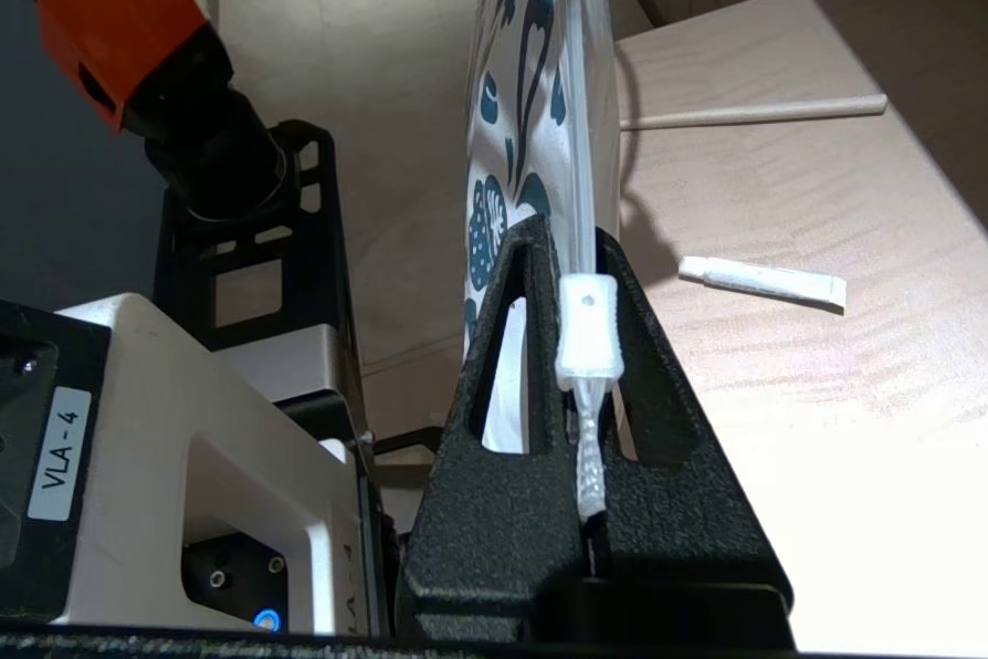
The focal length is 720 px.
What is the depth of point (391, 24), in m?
1.814
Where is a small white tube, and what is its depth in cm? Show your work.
Location: (736, 275)
Endpoints: (680, 264), (844, 294)
Span in the image = √((844 − 680)² + (294 − 264)²) = 167 px
Actual span ≈ 7.5 cm
Distance = focal length × actual span / span in the image = 720 × 7.5 / 167 = 32.3 cm
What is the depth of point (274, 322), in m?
0.538
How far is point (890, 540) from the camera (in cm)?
27.2
